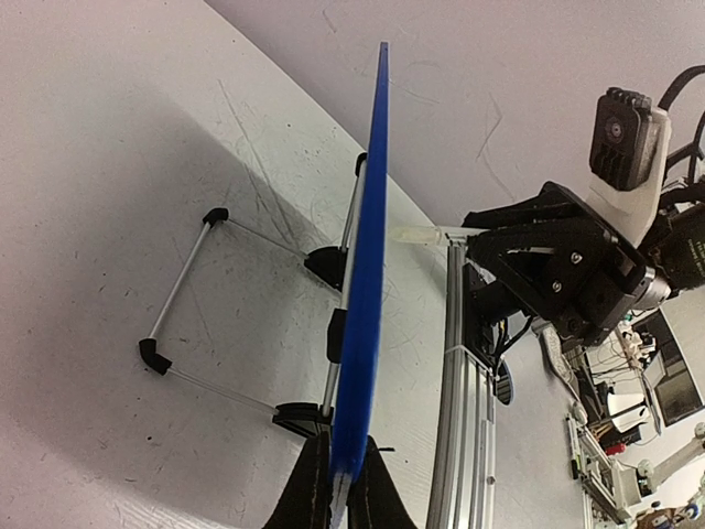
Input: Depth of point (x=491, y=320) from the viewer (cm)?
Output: 55cm
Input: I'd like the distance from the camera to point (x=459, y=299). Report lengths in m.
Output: 0.56m
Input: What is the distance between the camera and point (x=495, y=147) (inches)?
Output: 24in
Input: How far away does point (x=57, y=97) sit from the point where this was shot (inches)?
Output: 10in
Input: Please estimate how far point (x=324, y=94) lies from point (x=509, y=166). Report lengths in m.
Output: 0.36m
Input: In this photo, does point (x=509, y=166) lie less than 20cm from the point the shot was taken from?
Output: nope
